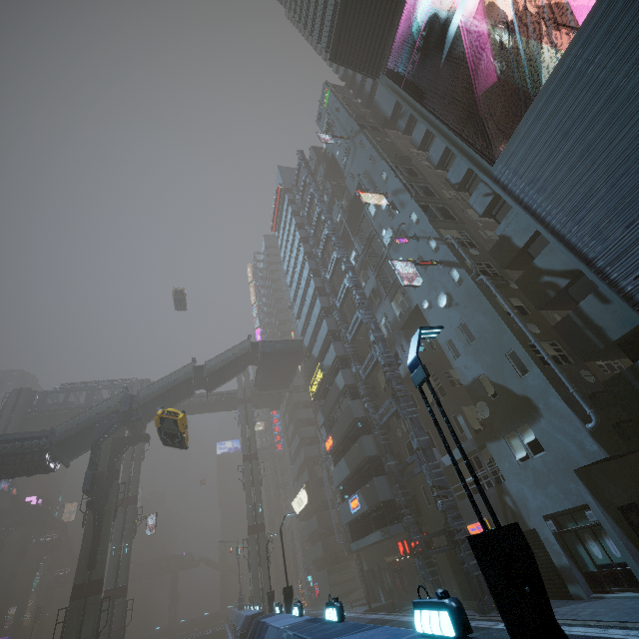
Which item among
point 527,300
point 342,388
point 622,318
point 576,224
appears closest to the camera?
point 576,224

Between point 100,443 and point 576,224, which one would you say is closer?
point 576,224

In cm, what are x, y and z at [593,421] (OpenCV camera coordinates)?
(1045, 390, 1218)

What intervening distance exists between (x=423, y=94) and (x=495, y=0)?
20.7 metres

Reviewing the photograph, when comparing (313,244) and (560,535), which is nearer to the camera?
(560,535)

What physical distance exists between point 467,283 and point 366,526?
1985 centimetres

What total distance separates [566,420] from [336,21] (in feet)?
94.3

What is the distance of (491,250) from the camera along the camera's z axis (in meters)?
18.1

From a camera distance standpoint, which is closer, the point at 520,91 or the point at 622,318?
the point at 622,318

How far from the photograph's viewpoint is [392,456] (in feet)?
75.4

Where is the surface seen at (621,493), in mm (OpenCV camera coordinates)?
(11949, 6893, 12641)

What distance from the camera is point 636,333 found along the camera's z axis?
12391 mm

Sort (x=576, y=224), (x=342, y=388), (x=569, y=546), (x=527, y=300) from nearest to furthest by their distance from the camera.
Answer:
(x=576, y=224)
(x=569, y=546)
(x=527, y=300)
(x=342, y=388)

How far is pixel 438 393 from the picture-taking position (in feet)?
74.7

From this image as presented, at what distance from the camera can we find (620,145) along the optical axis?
9867 mm

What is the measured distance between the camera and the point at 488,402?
16.7 m

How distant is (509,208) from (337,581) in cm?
4446

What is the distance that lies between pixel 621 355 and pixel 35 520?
103 m

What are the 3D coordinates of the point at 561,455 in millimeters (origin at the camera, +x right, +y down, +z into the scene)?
(10029, 5645, 13234)

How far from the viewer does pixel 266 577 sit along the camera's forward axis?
38344mm

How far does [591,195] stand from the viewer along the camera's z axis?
10648 mm

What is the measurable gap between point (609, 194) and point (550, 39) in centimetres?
2235

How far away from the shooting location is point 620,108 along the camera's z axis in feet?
32.3
